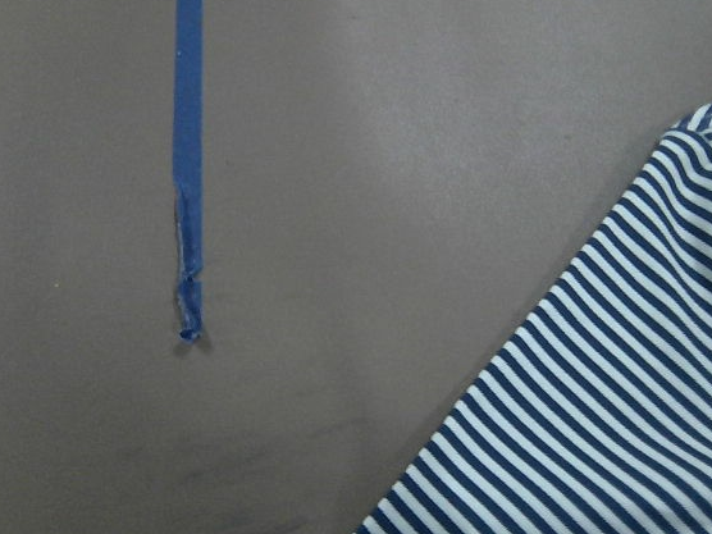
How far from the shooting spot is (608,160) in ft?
0.72

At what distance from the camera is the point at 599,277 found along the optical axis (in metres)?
0.20

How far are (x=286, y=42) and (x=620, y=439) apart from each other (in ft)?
0.60

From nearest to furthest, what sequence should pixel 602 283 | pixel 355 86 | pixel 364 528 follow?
pixel 364 528, pixel 602 283, pixel 355 86

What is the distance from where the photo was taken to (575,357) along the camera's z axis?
7.58 inches

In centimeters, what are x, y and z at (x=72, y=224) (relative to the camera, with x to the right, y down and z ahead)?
(-9.5, -1.4, 19.9)

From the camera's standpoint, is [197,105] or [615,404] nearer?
[615,404]

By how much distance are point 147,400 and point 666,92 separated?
21.9cm

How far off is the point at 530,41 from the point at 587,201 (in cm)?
7.0

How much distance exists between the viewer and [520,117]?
223mm

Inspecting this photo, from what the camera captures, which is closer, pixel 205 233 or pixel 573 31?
pixel 205 233

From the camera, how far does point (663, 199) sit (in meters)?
0.21

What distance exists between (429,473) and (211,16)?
0.602ft

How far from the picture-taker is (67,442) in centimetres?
17.6

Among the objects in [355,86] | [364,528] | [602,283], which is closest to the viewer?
[364,528]

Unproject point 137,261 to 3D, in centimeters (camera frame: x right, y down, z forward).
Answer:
(-7.2, -0.2, 19.6)

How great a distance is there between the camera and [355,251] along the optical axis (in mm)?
201

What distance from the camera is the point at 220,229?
20.1 cm

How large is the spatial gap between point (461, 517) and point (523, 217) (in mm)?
102

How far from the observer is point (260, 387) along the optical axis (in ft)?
0.61

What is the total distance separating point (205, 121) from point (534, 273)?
0.419ft

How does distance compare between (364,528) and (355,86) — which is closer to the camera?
(364,528)

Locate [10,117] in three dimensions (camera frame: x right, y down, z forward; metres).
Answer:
(-0.122, -0.053, 0.212)
